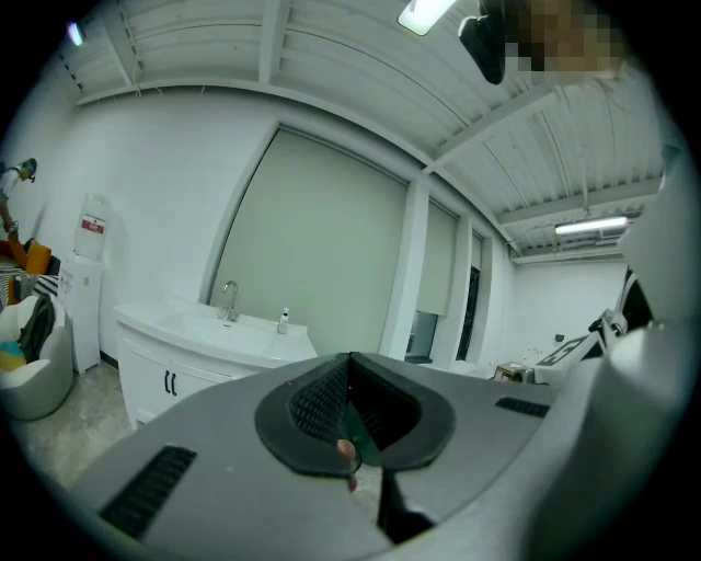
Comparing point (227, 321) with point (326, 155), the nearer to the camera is point (227, 321).
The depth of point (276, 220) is 47.1 inches.
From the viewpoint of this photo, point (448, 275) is 76.7 inches away.
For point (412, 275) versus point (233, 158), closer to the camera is point (233, 158).
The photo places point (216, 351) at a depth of 20.0 inches.
